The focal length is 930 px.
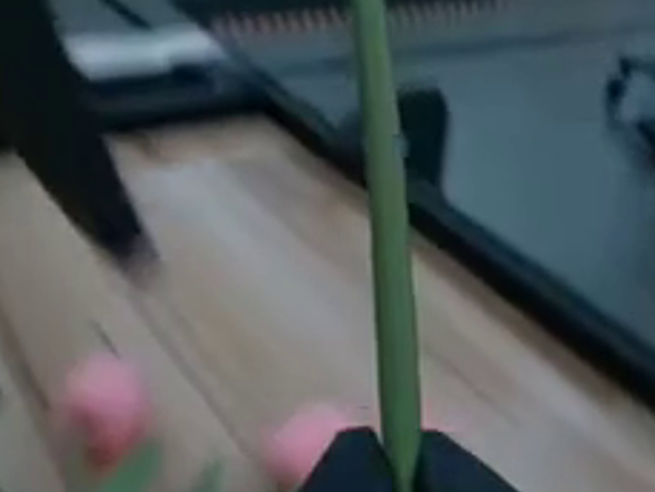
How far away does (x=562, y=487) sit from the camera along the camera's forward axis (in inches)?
14.73

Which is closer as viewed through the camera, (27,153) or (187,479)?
(27,153)

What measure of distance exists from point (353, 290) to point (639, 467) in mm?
167

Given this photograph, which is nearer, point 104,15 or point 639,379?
point 639,379

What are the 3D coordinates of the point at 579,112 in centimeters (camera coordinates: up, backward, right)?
(41.3, -297.2, 79.1)

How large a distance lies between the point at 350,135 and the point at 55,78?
0.455 m

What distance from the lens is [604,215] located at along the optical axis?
2.386 m

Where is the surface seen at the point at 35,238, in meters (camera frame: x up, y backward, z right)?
(0.003, -0.494, -0.156)

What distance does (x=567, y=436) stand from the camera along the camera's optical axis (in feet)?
1.322

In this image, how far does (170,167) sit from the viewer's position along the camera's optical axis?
1.917 feet

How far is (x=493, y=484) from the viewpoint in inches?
3.42

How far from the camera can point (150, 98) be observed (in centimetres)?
63.2

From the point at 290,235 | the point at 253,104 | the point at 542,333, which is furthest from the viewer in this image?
the point at 253,104

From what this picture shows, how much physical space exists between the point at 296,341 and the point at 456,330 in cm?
8.2

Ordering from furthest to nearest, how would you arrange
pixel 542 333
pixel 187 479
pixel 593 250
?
pixel 593 250 > pixel 542 333 > pixel 187 479

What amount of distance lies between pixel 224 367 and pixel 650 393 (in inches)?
7.71

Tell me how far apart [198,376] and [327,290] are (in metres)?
0.097

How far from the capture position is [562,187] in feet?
8.235

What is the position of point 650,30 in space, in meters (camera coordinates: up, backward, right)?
(0.858, -3.800, 1.292)

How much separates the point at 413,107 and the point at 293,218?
127 mm

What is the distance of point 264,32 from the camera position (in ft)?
10.817

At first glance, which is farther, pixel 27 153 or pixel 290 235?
pixel 290 235

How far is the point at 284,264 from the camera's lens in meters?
0.499
